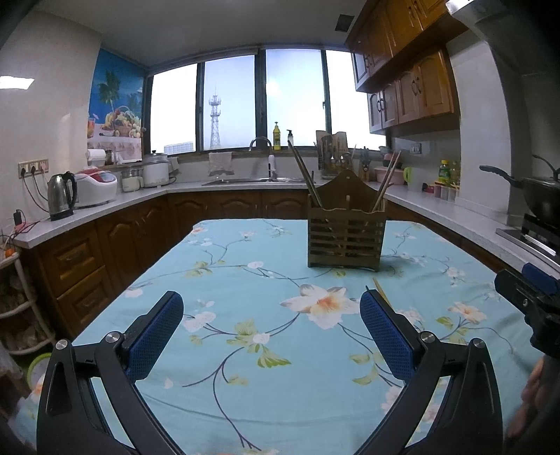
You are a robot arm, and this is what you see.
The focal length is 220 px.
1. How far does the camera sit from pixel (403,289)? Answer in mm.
306 millimetres
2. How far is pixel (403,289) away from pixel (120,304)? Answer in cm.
46.9 centimetres
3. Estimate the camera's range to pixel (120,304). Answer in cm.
27.2 centimetres
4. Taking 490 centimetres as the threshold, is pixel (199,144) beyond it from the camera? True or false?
False
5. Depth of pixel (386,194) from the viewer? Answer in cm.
104.1 centimetres
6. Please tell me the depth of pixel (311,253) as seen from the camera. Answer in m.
0.408 metres
